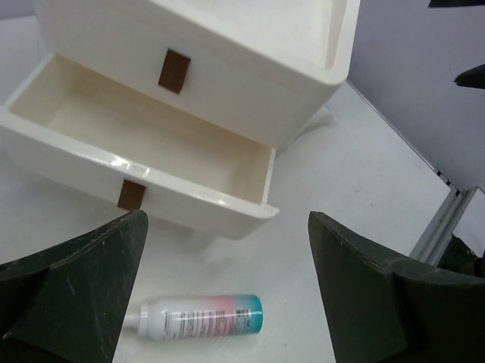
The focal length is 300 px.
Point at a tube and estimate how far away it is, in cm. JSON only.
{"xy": [195, 318], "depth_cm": 31.8}
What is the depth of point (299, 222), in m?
0.476
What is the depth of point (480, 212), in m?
0.648
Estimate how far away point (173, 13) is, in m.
0.216
